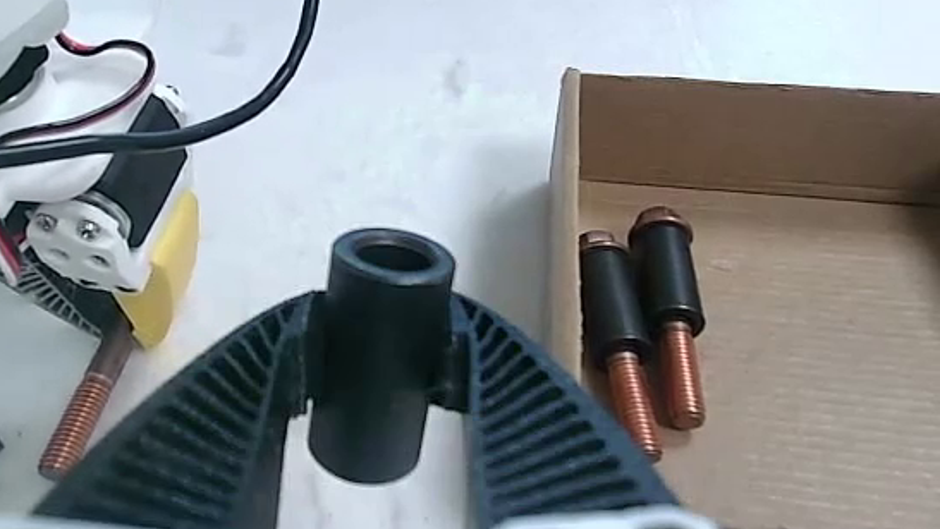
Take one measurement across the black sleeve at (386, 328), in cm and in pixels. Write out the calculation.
Actual span ~ 4.5 cm
Edges: (386, 229), (386, 483)
Span in pixels = 483 - 229 = 254 px
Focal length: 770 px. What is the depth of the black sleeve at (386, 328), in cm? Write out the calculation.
Depth = focal length * actual span / span in pixels = 770 * 4.5 / 254 = 13.6 cm
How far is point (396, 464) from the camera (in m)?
0.14
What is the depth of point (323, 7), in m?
0.44
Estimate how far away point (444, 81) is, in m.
0.37
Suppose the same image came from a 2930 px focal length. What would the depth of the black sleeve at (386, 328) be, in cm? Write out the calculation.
Depth = focal length * actual span / span in pixels = 2930 * 4.5 / 254 = 51.9 cm
